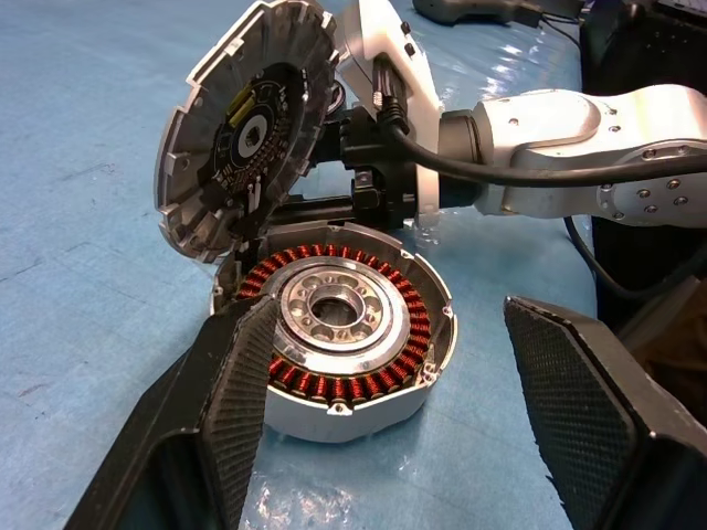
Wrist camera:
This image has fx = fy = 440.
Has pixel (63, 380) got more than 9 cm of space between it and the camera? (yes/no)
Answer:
Yes.
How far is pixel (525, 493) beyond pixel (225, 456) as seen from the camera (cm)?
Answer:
8.4
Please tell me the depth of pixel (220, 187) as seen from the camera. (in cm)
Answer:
13.9
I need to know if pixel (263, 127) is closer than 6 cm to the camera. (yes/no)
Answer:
No.
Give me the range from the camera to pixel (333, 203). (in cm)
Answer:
21.2
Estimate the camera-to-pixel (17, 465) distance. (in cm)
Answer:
12.8
